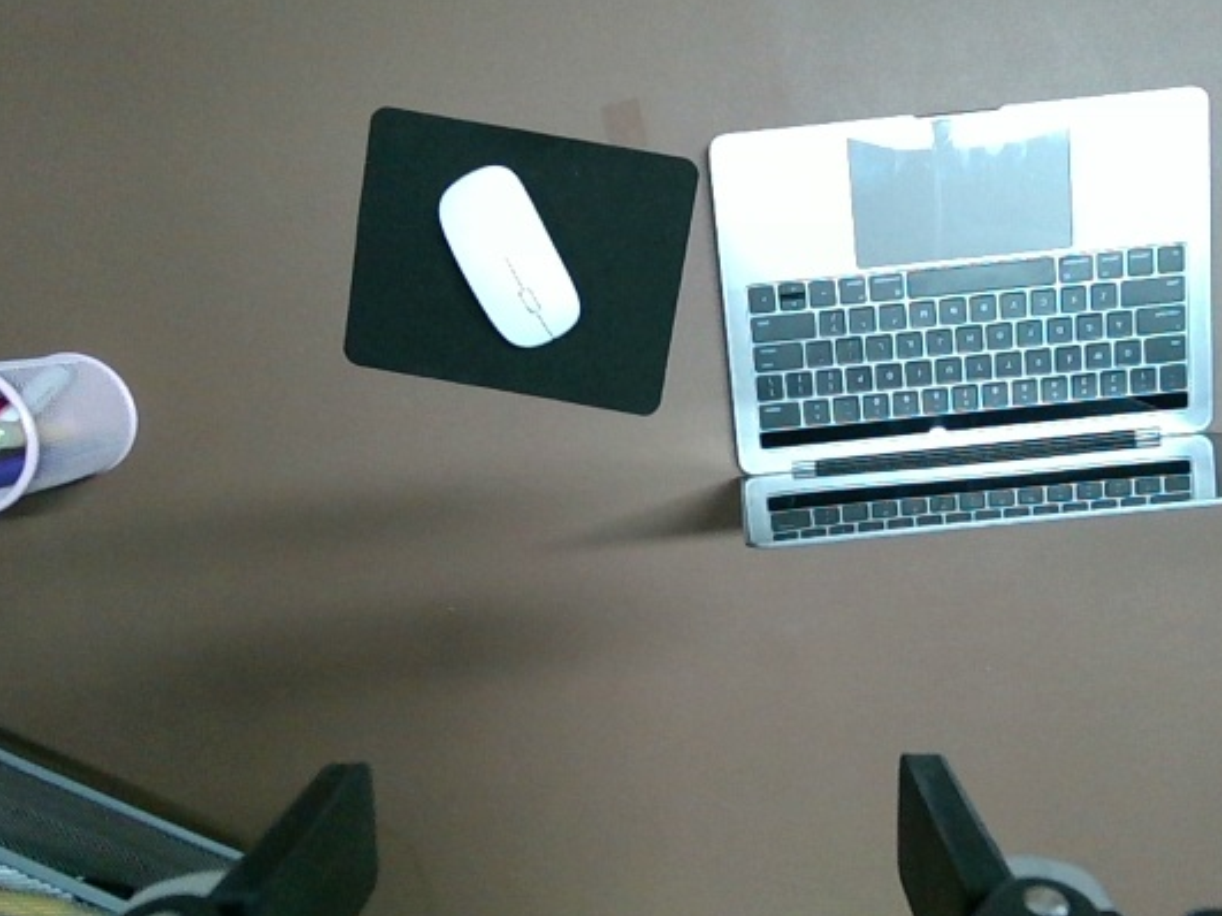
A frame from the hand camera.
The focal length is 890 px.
Query: If this photo were mirrored by mistake, on which side of the white mouse would the laptop appear, right or left?
Result: Left.
Query: To put a marker next to the laptop on the side farthest from the white mouse, should it go on the right or left of the laptop in the photo?
Result: Right.
Query: A snug case is made for the white mouse and another for the keyboard at 1036,339. Which case should the gripper reach for to store the keyboard at 1036,339, the bigger box or the smaller box?
Result: The bigger box.
